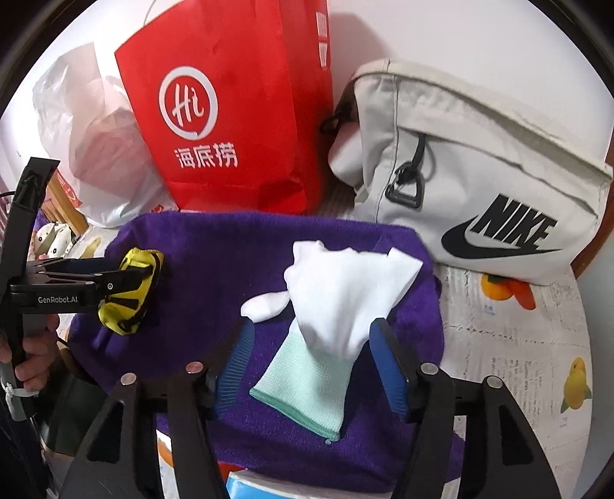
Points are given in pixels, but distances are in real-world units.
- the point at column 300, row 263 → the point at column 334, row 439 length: 12.8 cm
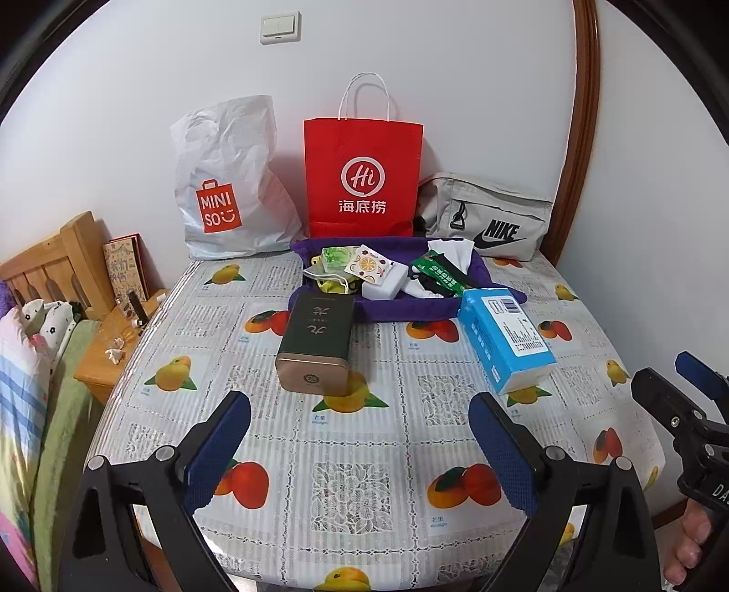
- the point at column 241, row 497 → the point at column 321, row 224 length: 52.4 cm
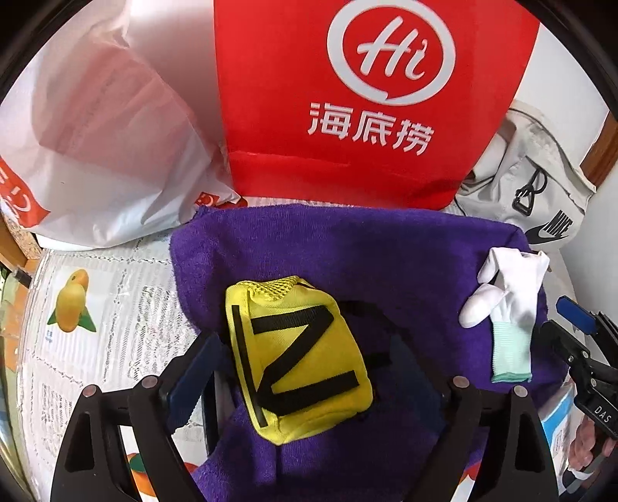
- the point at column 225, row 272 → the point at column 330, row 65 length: 15.4 cm
